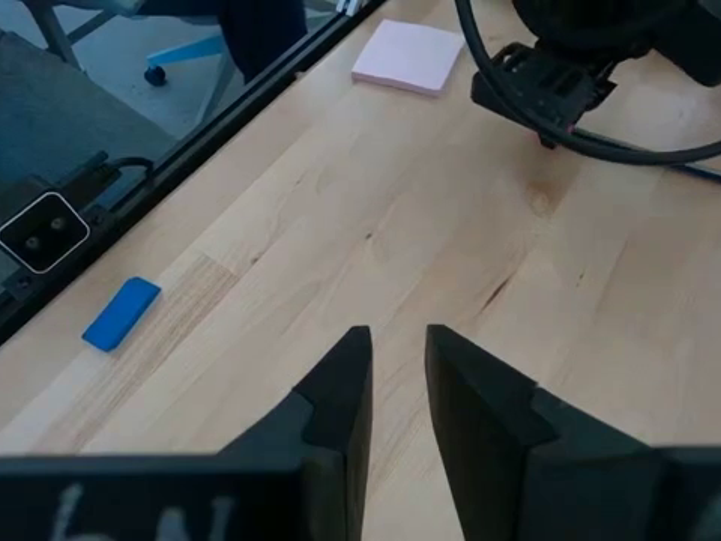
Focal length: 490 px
* **d_depth(the point at (355, 59), the point at (615, 36)):** 0.169 metres.
* **d_depth(the point at (524, 194), the point at (582, 325)):** 0.051 metres.
* **d_depth(the point at (640, 145), the point at (370, 483)):** 0.103 metres.
